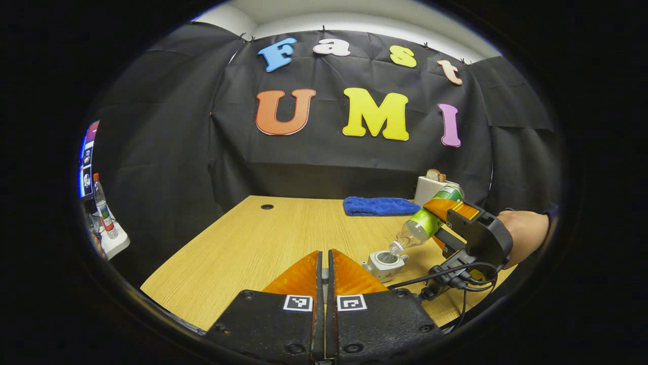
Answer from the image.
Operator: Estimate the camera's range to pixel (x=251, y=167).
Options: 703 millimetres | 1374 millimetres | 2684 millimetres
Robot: 703 millimetres
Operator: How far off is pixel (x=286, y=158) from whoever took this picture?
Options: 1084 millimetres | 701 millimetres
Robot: 701 millimetres
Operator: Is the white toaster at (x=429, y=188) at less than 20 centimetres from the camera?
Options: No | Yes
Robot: No
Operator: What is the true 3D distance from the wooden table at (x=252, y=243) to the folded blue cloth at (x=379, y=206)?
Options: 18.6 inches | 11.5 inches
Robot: 18.6 inches
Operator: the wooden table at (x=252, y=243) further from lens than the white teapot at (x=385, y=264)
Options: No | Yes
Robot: Yes
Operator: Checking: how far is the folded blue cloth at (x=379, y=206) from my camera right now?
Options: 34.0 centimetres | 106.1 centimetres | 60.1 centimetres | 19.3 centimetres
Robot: 60.1 centimetres
